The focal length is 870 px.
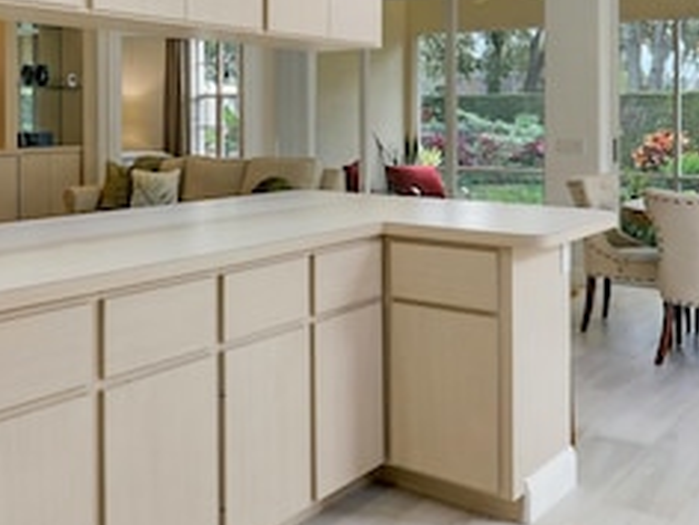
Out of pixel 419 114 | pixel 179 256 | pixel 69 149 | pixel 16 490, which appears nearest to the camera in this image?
pixel 16 490

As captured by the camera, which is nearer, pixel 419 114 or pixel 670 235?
pixel 670 235

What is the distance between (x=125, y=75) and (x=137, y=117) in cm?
39

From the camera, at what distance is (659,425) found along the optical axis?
148 inches

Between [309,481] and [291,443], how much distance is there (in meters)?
0.16

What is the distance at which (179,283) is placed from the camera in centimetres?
204

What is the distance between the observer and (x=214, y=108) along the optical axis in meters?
8.03

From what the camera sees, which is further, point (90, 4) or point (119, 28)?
point (119, 28)

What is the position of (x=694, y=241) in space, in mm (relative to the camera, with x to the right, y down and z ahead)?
(1583, -129, 4320)

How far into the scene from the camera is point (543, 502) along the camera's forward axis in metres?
2.91

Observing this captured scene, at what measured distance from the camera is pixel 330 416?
2637 mm

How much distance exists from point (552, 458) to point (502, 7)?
4775 millimetres

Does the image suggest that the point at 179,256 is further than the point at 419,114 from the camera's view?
No

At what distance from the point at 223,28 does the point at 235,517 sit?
1419 millimetres

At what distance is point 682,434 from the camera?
3673 millimetres

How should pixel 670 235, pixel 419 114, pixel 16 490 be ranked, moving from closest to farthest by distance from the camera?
pixel 16 490
pixel 670 235
pixel 419 114

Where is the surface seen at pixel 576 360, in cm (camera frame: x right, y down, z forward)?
(111, 45, 466)

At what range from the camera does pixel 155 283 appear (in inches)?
77.5

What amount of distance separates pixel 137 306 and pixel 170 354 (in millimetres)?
162

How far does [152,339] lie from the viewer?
78.0 inches

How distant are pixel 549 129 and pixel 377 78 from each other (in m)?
1.76

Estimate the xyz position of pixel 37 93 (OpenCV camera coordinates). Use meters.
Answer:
(-2.36, -1.27, 6.25)

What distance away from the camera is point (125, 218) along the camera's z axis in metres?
2.66
